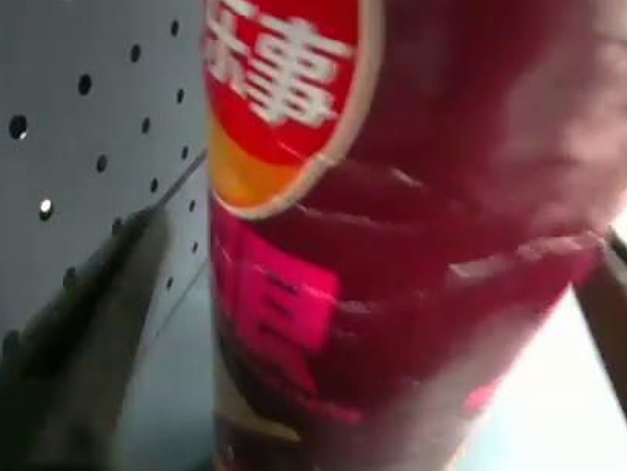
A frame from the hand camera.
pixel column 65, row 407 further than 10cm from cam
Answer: no
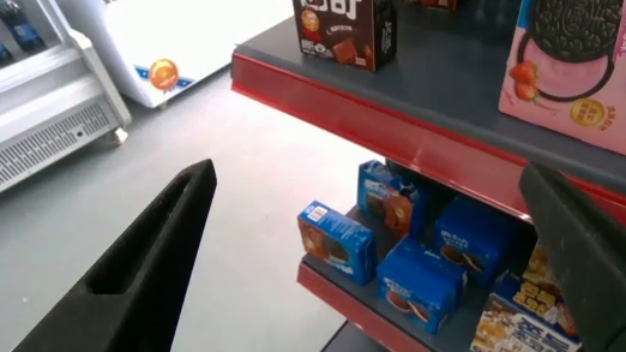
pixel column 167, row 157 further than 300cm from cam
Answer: no
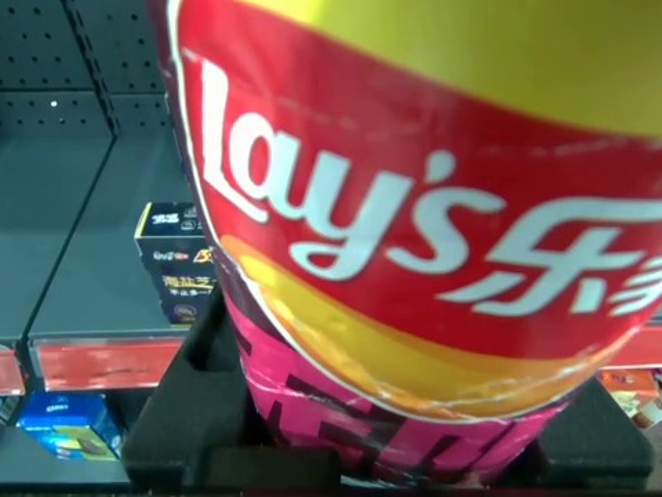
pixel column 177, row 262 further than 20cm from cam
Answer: yes
